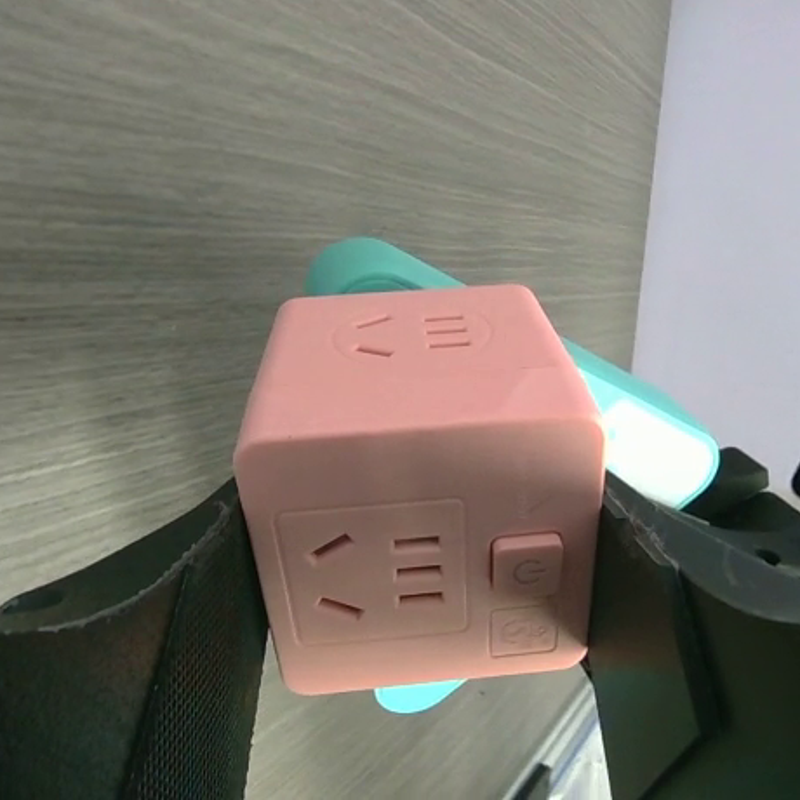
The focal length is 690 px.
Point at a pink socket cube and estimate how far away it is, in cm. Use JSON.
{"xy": [420, 461], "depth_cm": 10.6}
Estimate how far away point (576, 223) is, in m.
0.494
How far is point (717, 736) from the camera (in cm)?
7.4
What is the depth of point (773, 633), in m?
0.061
